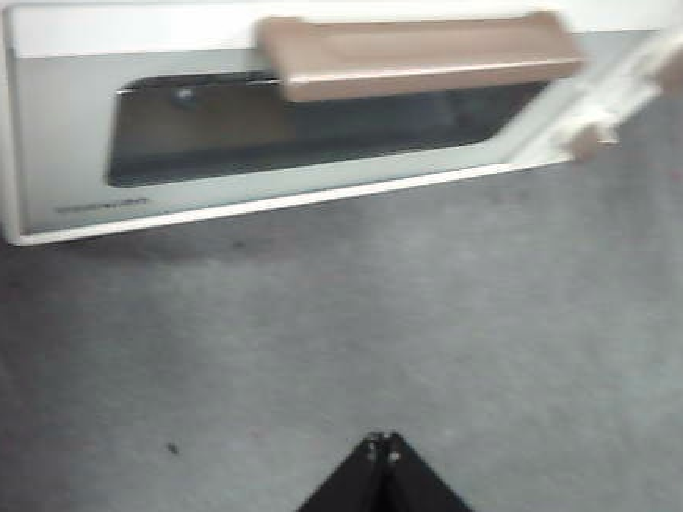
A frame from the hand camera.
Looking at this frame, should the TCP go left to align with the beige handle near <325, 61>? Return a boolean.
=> true
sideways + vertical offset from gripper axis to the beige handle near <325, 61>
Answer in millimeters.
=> left 20 mm / up 67 mm
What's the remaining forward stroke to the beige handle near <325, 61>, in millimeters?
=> ~140 mm
